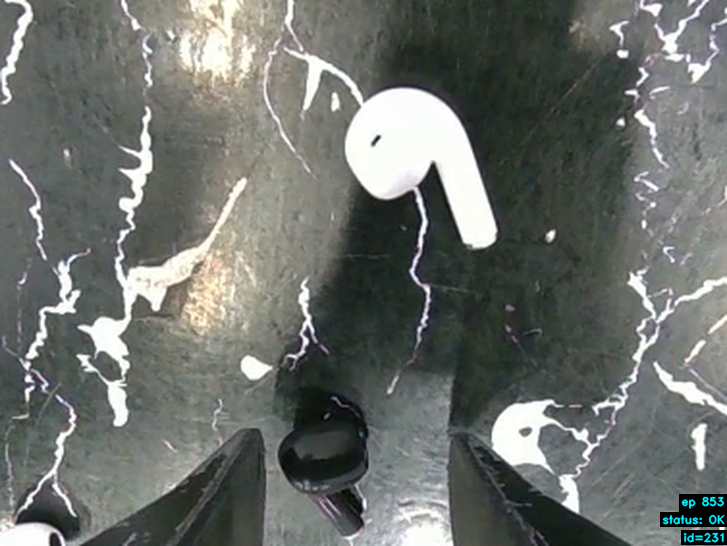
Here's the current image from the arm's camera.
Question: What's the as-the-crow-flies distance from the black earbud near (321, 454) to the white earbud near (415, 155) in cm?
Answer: 6.2 centimetres.

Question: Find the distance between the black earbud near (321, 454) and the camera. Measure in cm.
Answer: 14.7 centimetres.

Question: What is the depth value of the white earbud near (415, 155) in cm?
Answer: 12.1 centimetres.

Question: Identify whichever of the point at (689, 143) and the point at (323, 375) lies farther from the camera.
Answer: The point at (323, 375).

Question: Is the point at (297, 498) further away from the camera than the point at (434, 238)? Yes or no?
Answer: Yes.

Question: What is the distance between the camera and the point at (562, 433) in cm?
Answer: 15.1 centimetres.

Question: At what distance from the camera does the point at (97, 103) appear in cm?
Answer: 13.6 centimetres.

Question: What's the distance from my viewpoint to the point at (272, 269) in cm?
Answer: 14.4 centimetres.

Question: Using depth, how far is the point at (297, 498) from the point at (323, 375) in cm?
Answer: 3.3 centimetres.

